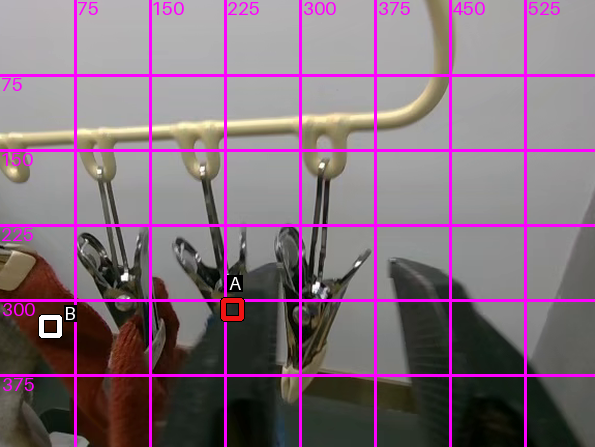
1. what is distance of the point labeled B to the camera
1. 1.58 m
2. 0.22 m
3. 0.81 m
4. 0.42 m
2. 0.22 m
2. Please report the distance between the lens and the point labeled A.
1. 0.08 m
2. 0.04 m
1. 0.08 m
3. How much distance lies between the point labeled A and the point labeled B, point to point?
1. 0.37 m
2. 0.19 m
2. 0.19 m
